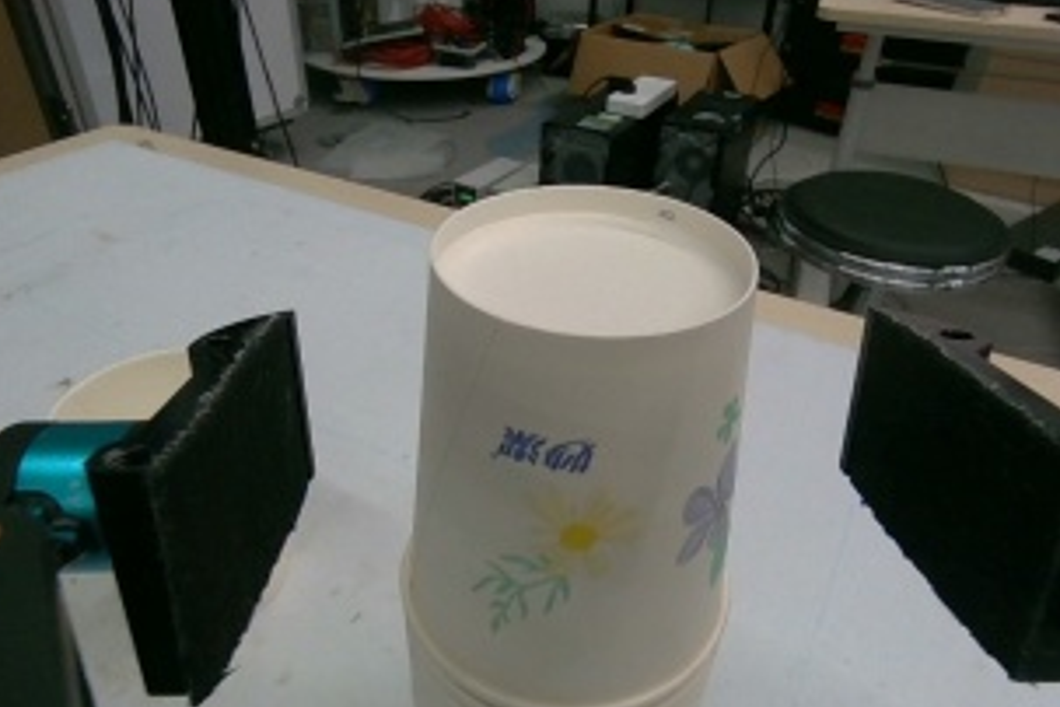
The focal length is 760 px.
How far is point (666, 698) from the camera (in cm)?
14.8
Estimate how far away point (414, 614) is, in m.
0.161
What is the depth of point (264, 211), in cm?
55.2
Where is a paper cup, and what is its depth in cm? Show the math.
Pixel: (592, 278)
Opposite edges: (419, 492), (730, 517)
Span in the image = √((730 - 419)² + (517 - 492)²) = 312 px
Physical span ≈ 5.6 cm
Distance = focal length · physical span / span in the image = 760 · 5.6 / 312 = 13.6 cm
